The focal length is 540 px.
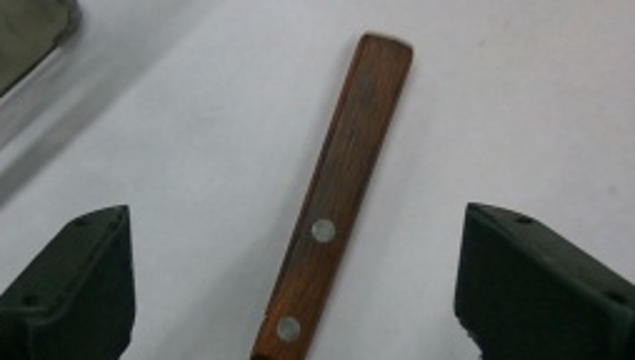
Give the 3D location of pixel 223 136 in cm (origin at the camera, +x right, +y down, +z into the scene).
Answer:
(-2.8, -1.3, 15.7)

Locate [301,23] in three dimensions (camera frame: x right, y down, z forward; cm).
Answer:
(-0.6, -4.8, 17.0)

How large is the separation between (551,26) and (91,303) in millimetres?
161

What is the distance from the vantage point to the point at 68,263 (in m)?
0.07

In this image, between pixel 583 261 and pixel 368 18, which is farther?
pixel 368 18

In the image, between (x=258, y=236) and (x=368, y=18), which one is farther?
(x=368, y=18)

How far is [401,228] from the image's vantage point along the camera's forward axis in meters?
0.15

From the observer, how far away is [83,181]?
0.15m

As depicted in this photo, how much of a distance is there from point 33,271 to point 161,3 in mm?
119

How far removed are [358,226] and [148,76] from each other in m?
0.08

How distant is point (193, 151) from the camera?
0.506 feet

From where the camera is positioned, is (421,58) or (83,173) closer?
(83,173)

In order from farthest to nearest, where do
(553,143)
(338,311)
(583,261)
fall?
(553,143) > (338,311) > (583,261)

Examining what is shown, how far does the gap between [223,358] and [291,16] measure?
0.10 metres

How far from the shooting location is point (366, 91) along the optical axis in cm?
15.5

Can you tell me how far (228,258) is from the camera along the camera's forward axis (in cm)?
14.6

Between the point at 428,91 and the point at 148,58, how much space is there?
8.5 cm

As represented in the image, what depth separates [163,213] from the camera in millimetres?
148

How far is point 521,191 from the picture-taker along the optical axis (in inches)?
6.34

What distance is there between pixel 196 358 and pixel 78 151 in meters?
0.07

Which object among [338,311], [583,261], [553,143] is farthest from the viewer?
[553,143]

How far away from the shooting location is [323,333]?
0.14 m

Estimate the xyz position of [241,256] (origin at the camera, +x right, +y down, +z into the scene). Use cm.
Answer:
(-2.1, 2.1, 14.7)
